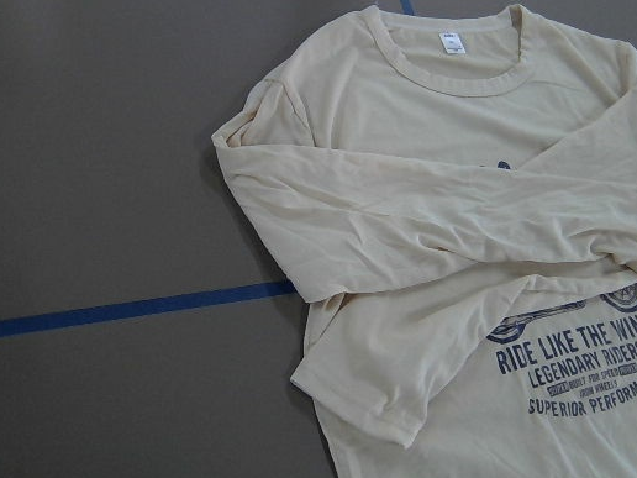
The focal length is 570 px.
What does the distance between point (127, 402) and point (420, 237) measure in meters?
0.238

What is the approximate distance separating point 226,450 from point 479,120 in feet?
1.120

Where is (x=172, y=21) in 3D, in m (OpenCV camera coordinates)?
(-0.116, -0.173, 0.448)

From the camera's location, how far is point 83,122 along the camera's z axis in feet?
1.306

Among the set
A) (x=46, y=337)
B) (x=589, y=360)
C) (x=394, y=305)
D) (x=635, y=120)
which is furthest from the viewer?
(x=635, y=120)

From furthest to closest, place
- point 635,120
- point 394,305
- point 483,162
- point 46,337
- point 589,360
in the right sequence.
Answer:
point 635,120 > point 483,162 > point 589,360 > point 394,305 > point 46,337

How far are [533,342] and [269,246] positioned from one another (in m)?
0.214

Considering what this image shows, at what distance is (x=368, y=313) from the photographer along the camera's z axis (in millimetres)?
413

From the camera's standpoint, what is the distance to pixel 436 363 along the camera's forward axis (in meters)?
0.410

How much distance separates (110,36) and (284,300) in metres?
0.240

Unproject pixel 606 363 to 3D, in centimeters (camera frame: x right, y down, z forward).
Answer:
(22.3, 9.6, 45.5)

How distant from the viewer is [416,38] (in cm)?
51.8

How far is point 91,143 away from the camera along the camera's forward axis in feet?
1.295

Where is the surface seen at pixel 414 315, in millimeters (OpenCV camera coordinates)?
(70, 56, 423)

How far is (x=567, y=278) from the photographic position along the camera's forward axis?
46.8 cm

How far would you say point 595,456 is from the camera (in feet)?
1.400

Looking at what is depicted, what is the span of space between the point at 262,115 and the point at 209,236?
107mm

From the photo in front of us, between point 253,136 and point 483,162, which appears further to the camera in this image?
point 483,162

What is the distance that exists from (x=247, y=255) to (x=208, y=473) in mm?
142

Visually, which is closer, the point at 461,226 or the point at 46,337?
the point at 46,337

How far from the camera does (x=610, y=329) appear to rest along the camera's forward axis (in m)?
0.470

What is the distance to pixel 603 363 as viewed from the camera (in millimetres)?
454

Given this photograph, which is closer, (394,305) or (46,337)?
(46,337)
